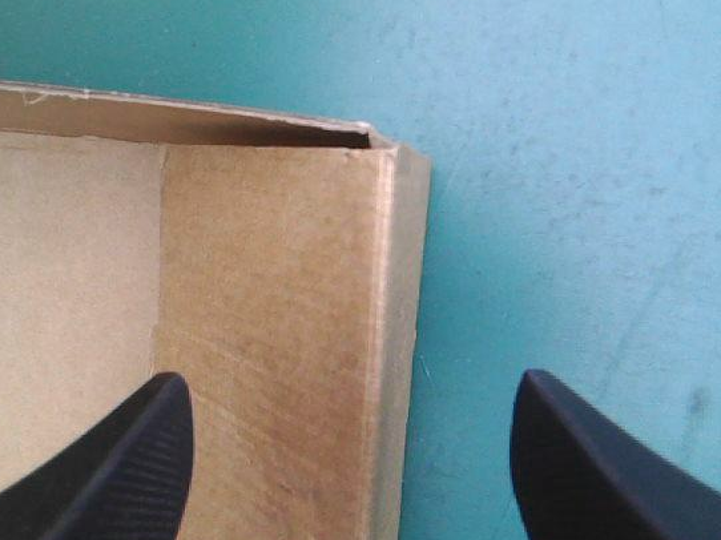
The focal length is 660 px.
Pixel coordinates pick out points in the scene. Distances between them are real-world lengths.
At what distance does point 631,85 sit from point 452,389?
12.8 cm

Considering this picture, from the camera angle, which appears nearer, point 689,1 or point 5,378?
point 689,1

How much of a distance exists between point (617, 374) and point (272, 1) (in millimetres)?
191

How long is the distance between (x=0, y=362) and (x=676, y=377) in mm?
270

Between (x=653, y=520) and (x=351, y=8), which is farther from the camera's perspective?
(x=351, y=8)

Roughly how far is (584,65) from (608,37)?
12 mm

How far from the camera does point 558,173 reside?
242 mm

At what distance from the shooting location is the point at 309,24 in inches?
9.89

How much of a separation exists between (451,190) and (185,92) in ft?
0.37

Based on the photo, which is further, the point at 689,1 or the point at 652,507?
the point at 689,1

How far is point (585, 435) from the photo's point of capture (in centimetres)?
9.6

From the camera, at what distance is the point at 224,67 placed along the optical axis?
0.26 m

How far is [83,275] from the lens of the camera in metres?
0.27

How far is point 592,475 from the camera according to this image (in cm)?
8.9

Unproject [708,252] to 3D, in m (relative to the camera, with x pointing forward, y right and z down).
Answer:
(0.237, 0.122, -0.007)

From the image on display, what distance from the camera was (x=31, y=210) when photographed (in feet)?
0.90

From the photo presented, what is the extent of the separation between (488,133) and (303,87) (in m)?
0.07

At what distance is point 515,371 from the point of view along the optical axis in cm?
25.1

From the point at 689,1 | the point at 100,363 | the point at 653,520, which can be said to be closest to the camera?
the point at 653,520

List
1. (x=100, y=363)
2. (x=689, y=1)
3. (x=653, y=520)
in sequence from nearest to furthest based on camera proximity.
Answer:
(x=653, y=520) → (x=689, y=1) → (x=100, y=363)

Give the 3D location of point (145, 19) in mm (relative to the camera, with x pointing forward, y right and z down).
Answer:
(261, -87, -101)

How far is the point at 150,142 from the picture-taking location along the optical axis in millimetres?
260

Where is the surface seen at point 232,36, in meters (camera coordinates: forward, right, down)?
(0.256, -0.051, -0.092)
